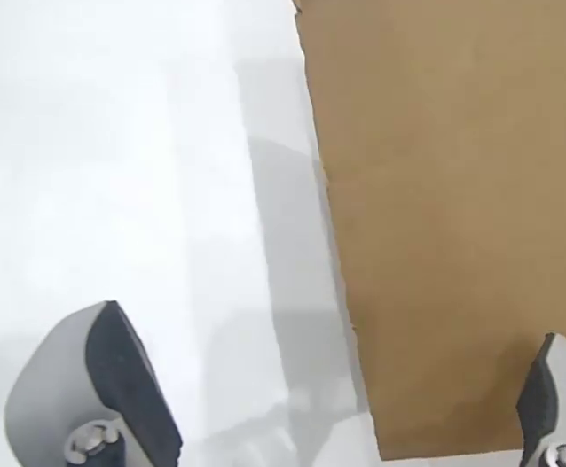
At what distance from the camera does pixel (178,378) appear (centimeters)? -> Roughly 20.7 cm.
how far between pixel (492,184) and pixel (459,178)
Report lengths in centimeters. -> Looks like 1.2 cm.
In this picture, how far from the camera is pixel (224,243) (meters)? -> About 0.243 m from the camera.
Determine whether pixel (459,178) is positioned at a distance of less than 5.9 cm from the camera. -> No.
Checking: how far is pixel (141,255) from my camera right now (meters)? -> Somewhere near 0.232 m.
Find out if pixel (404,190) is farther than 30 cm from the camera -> No.
